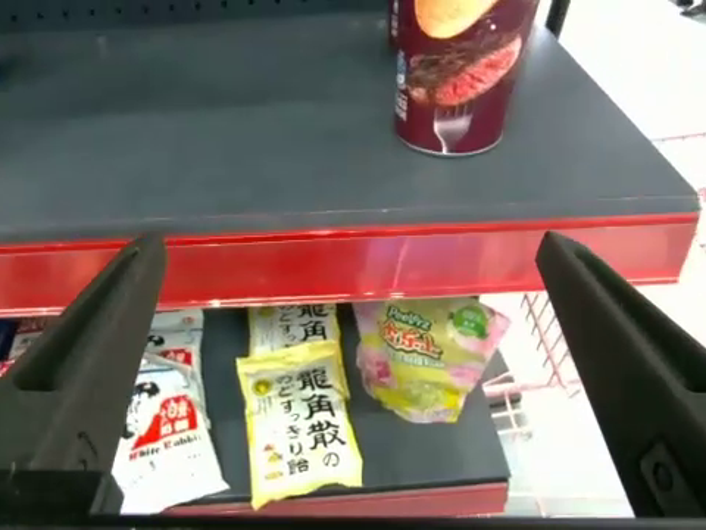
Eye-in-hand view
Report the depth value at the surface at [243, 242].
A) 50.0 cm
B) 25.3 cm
B
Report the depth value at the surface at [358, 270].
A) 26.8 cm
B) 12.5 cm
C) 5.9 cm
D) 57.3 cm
A
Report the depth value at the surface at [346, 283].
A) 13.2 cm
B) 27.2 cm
B
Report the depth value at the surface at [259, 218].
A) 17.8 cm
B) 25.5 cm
B
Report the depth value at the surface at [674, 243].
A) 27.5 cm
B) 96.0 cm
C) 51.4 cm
A
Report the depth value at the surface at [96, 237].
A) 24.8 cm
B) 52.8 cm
A
